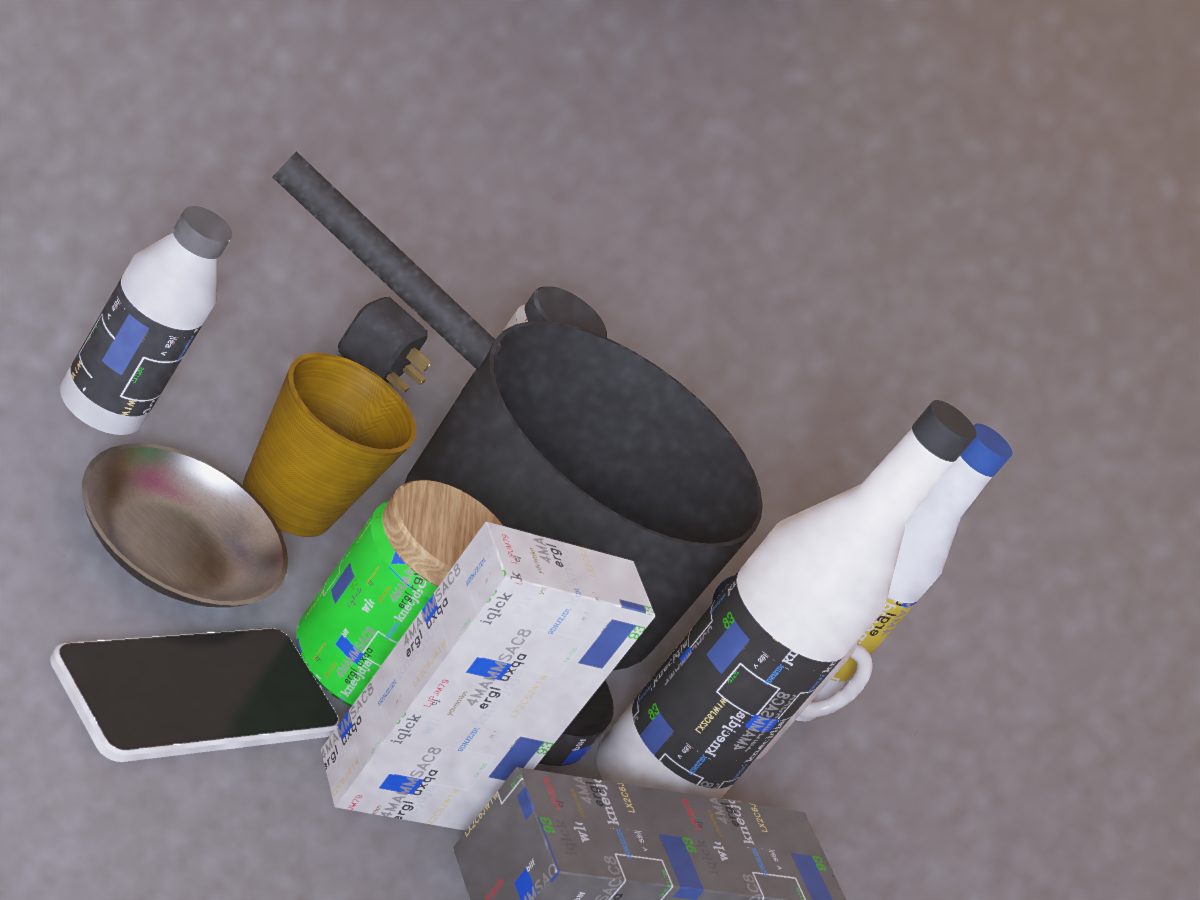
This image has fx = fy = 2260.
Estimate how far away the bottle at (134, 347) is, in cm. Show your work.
Actual size ≈ 14.6 cm
Endpoints: (89, 425), (213, 213)
Size in pixels = √((213 − 89)² + (425 − 213)²) = 246 px
Distance = focal length × actual size ÷ size in pixels = 2260 × 14.6 ÷ 246 = 134.1 cm
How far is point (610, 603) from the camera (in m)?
1.128
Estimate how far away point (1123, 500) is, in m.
2.080
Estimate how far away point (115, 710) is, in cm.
112.7
